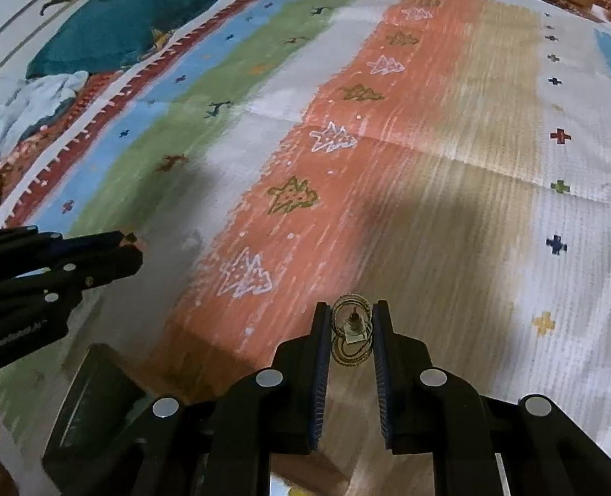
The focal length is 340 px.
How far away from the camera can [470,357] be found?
0.167 meters

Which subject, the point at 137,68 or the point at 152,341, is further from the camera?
the point at 137,68

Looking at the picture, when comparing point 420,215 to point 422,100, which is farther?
point 422,100

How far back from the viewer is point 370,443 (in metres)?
0.157

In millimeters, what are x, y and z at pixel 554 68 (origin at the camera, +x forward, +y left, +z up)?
(271, -280, 209)

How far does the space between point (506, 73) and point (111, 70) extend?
63.5cm

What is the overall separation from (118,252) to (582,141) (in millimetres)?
363

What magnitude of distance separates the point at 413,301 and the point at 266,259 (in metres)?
0.100

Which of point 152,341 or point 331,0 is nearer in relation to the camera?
point 152,341

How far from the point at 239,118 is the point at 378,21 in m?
0.246

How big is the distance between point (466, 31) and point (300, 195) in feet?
1.066

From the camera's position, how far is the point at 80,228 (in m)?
0.296

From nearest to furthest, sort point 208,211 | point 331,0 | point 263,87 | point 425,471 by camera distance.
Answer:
1. point 425,471
2. point 208,211
3. point 263,87
4. point 331,0

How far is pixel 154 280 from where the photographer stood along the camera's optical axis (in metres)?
0.240

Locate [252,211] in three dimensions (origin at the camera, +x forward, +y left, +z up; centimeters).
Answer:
(25.3, 4.0, 2.7)

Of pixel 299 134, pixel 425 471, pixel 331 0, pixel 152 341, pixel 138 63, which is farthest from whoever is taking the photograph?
pixel 138 63

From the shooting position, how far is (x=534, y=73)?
10.77 inches

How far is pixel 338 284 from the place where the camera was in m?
0.208

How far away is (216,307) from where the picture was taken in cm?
21.8

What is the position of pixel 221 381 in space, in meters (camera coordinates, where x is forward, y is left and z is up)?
(0.193, 0.054, -0.082)

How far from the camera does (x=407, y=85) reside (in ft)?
0.967

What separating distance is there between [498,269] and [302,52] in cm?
33.4

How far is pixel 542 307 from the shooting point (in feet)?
0.546
